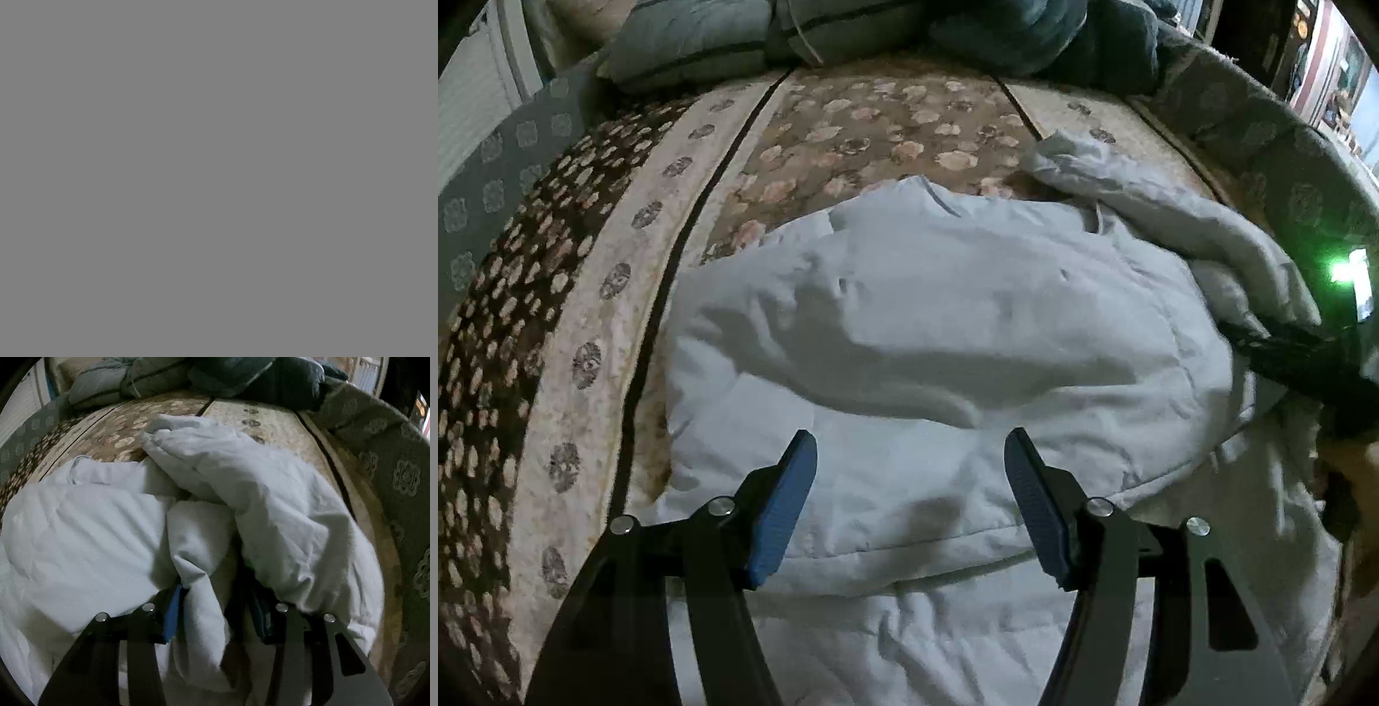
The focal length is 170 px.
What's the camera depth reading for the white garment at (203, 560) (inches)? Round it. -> ~4 inches.
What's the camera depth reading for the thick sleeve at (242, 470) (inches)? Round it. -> ~4 inches.
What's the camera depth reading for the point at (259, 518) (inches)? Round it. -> ~4 inches.
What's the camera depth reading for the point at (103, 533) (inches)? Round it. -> ~4 inches.
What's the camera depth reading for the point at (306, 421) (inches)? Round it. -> ~15 inches.
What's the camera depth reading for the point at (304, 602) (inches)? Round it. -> ~3 inches.
